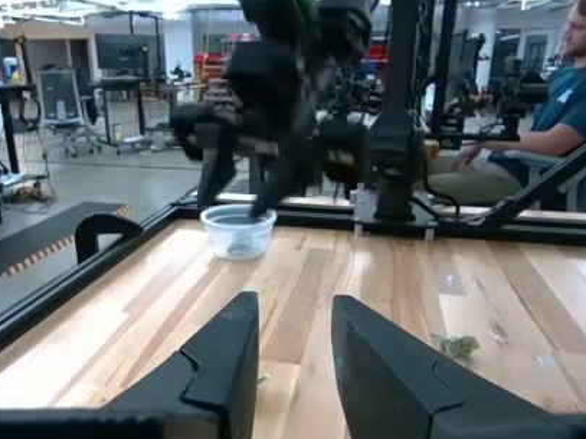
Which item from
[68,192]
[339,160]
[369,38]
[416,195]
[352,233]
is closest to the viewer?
[339,160]

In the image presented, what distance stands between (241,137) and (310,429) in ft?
0.820

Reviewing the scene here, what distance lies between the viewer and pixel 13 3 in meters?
4.235

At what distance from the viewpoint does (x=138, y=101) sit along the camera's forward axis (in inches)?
186.39

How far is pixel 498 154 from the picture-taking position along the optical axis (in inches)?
66.66

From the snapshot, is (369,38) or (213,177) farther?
(369,38)

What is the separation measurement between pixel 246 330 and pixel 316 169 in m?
0.325

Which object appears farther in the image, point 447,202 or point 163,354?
point 447,202

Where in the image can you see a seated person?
[579, 75]

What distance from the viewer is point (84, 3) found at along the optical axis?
4453 millimetres

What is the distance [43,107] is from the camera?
13.255 ft

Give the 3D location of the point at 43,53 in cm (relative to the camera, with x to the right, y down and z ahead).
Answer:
(-243.9, -162.2, 443.3)

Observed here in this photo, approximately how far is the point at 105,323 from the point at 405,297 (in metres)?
0.330

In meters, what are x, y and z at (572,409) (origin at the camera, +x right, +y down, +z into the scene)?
(0.213, 0.146, 0.364)

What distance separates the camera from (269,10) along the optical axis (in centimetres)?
40.9

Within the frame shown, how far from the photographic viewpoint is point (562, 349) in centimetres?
44.4

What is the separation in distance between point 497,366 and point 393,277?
7.55 inches

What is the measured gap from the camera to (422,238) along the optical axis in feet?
2.375
